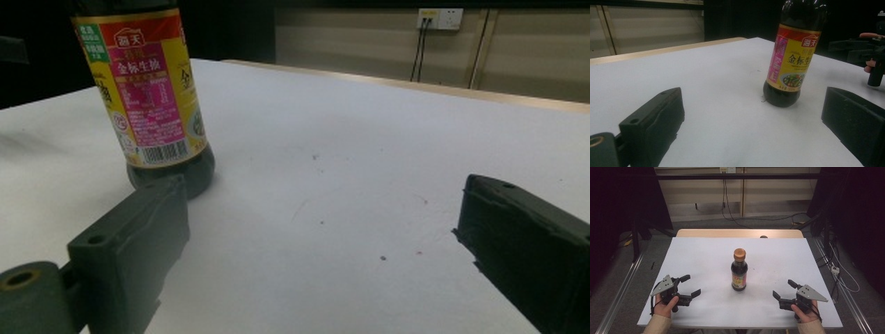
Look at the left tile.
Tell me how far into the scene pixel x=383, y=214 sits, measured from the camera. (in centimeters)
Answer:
Approximately 21.0 centimeters
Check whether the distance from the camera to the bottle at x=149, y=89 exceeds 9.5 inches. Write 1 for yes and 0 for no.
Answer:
0
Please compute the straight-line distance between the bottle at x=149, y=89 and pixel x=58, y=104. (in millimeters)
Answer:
Approximately 377 millimeters
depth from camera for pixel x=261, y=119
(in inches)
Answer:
Approximately 14.3 inches
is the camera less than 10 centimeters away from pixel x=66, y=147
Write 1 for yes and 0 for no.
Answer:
0
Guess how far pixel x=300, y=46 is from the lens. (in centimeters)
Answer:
Approximately 168.7 centimeters
